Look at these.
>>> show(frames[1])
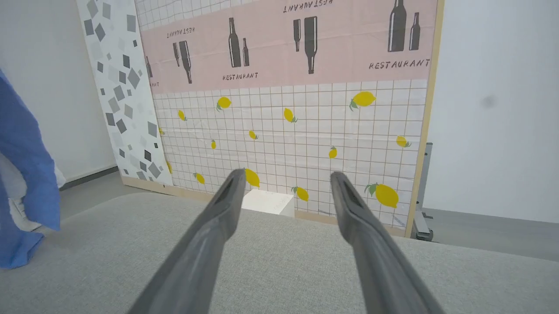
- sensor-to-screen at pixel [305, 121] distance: 836 mm
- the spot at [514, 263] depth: 283 mm
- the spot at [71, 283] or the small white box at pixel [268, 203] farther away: the small white box at pixel [268, 203]
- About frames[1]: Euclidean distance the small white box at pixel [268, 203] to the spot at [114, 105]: 1148 mm
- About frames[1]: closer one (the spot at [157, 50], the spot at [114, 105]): the spot at [157, 50]
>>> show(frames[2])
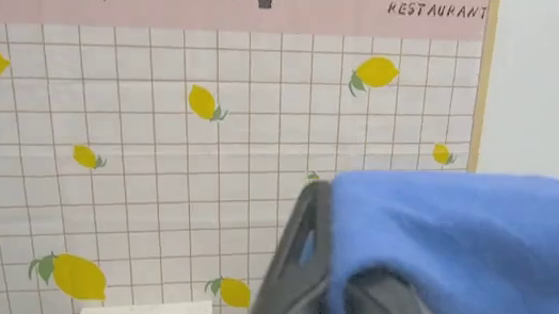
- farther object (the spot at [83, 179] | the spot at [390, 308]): the spot at [83, 179]
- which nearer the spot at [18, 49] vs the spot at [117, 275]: the spot at [18, 49]
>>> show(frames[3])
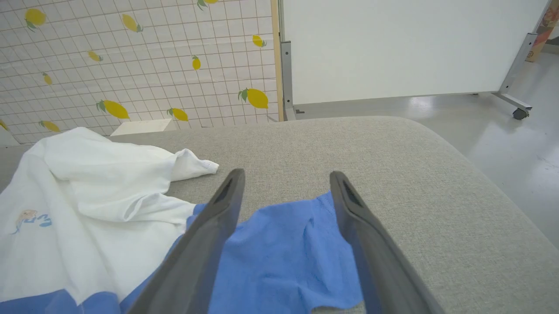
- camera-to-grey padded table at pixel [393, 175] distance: 289 mm
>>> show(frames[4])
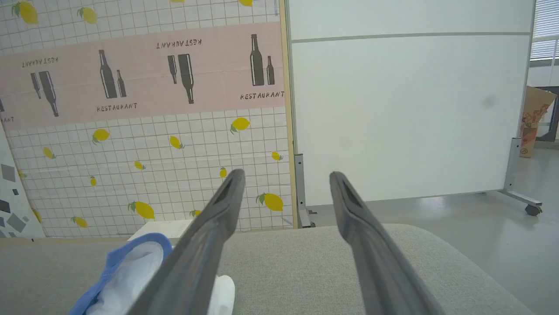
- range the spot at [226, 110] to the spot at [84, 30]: 606 mm
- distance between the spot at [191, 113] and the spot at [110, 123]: 342 mm
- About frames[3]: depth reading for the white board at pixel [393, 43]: 914 mm
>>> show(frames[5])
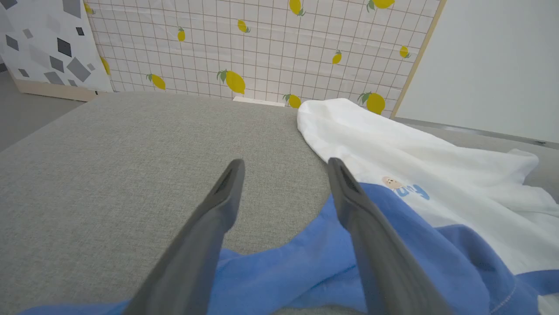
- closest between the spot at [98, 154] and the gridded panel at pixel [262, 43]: the spot at [98, 154]
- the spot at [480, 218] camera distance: 209 mm
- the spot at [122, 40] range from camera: 811 mm
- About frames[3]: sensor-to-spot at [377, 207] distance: 244 mm
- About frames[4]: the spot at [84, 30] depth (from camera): 767 mm
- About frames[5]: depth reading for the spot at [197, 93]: 920 mm
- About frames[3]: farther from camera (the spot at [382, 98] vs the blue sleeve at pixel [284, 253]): the spot at [382, 98]
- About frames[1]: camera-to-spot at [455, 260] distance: 296 mm
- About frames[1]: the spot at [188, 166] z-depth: 1182 mm
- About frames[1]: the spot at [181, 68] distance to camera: 993 mm
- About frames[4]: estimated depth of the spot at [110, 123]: 860 mm
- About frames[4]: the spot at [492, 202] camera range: 1170 mm
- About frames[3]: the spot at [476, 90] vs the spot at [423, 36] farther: the spot at [476, 90]
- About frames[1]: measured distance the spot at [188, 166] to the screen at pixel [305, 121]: 720 mm
